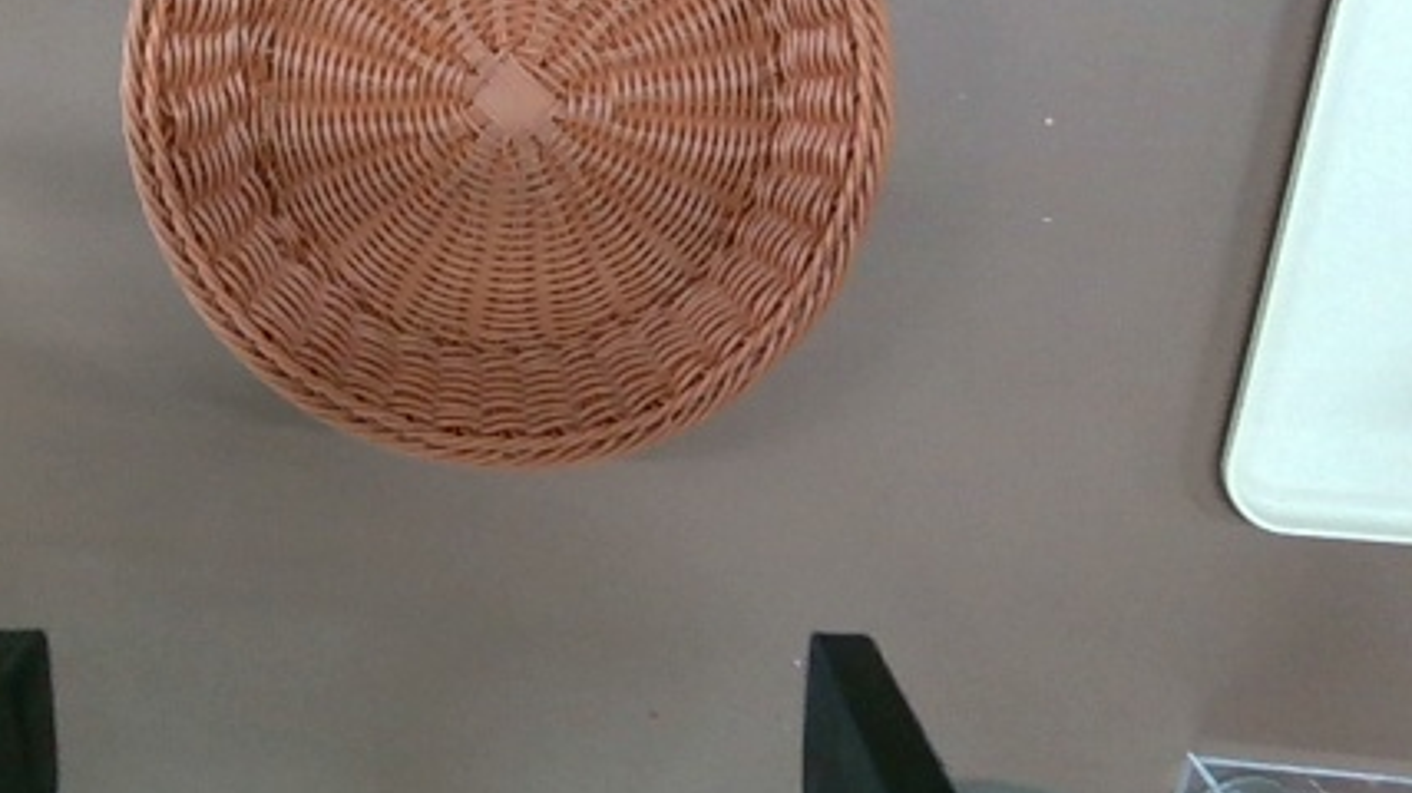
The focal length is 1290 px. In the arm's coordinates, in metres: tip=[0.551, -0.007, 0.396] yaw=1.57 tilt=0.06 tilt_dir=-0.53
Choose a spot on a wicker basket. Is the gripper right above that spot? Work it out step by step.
Wicker basket: pixel (507, 77)
Going straight down, the gripper lands at: (528, 167)
Gap right in the image ≈ -0.008 m
Gap up in the image ≈ 0.038 m
Image right, in the arm's axes = (cos(yaw), sin(yaw)) = (cos(1.57), sin(1.57)) = (0.001, 1.000)
Image up, in the arm's axes = (-sin(yaw), cos(yaw)) = (-1.000, 0.001)
Move = gap right × image right + gap up × image up = -0.008 × (0.001, 1.000) + 0.038 × (-1.000, 0.001) = (-0.038, -0.008) m
Target = tip + move = (0.551, -0.007) + (-0.038, -0.008) = (0.513, -0.015) m
Distance to move = √((-0.038)² + (-0.008)²) = 0.039 m
Lined up (within 0.02 m)? 0.039 ≥ 0.02, so no
